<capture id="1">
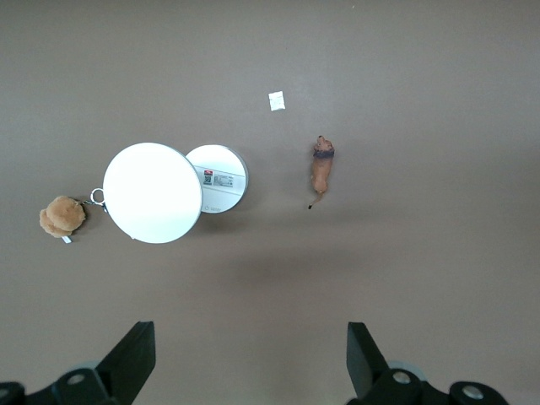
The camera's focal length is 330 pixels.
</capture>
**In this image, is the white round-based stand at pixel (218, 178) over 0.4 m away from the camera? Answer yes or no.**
yes

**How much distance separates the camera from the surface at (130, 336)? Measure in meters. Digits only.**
0.133

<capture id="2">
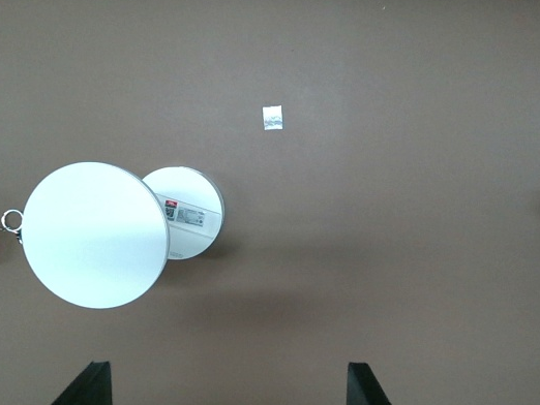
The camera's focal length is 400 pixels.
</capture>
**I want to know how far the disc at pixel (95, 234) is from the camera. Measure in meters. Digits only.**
0.306

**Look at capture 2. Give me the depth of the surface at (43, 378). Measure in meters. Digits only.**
0.541

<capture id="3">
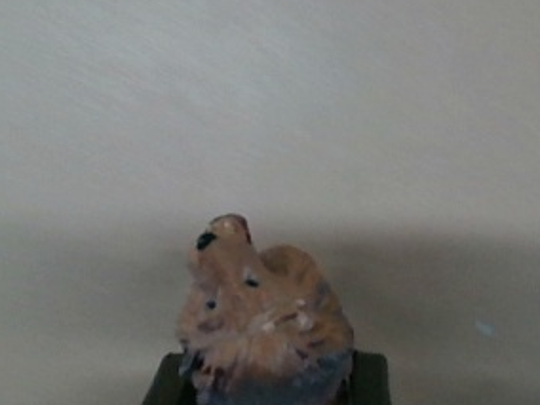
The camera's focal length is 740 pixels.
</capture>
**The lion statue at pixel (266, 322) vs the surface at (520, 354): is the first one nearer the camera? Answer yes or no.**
yes

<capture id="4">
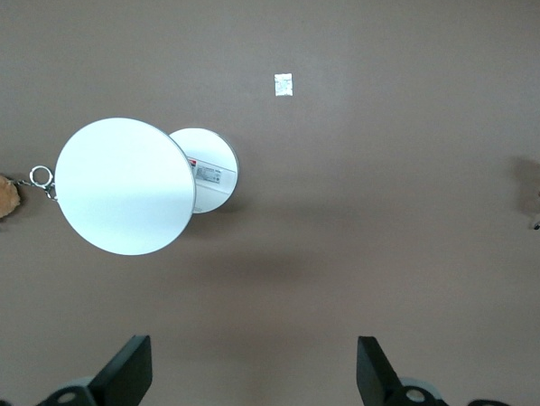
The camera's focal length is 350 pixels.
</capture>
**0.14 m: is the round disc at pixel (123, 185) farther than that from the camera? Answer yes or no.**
yes

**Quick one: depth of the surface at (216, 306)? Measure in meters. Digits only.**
0.556

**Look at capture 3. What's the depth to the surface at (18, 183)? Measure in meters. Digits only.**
0.219

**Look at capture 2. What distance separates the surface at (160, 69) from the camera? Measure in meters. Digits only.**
0.511

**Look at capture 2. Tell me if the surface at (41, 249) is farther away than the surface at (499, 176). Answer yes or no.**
no

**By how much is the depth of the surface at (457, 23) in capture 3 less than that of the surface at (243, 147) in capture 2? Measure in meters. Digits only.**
0.314

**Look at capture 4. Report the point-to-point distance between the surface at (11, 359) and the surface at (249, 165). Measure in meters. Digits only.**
0.493

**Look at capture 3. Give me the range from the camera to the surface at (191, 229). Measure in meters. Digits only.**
0.218

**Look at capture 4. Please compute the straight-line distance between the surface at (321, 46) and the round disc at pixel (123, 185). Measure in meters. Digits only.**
0.341

